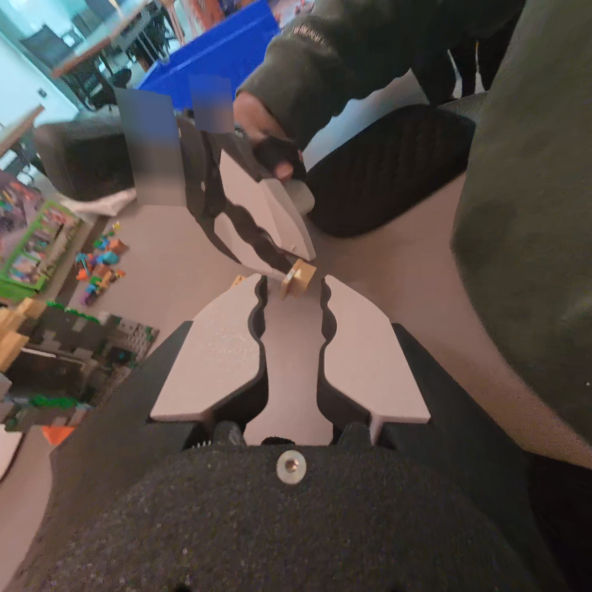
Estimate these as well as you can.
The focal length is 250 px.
Which has more distance from the camera: the spot at pixel (3,153) or the spot at pixel (108,467)? Reply in plain English.
Answer:
In this photo, of the spot at pixel (108,467) and the spot at pixel (3,153), the more distant one is the spot at pixel (3,153).
What's the depth to the spot at pixel (499,130)? Reply in plain English.
Answer:
Seen from the camera, the spot at pixel (499,130) lies at a depth of 0.162 m.
What's the front-to-back distance from the spot at pixel (498,504) to the spot at pixel (527,419), relative to the camera? Reply in plain English.
Answer:
Relative to the spot at pixel (498,504), the spot at pixel (527,419) is further back by 0.098 m.
What distance is there between the spot at pixel (499,130) and the spot at pixel (498,504)? Reply in plain English.
Answer:
The distance separating the spot at pixel (499,130) and the spot at pixel (498,504) is roughly 0.209 m.
does the camera sit more than 2 m from the spot at pixel (75,18)
Answer:
Yes
